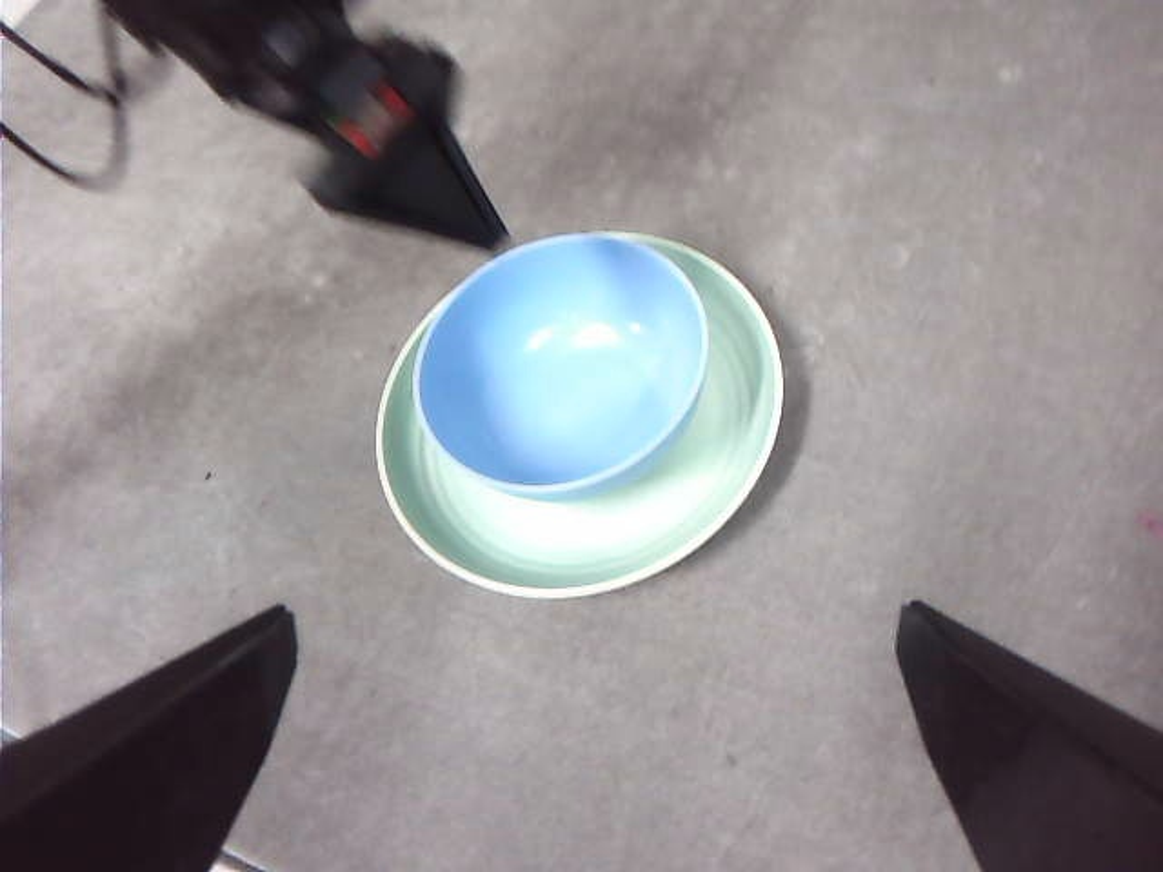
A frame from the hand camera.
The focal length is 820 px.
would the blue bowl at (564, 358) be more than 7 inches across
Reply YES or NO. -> NO
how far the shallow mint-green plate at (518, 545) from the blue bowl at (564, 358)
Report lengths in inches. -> roughly 4.1 inches
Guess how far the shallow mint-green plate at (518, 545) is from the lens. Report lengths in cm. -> roughly 39.1 centimeters
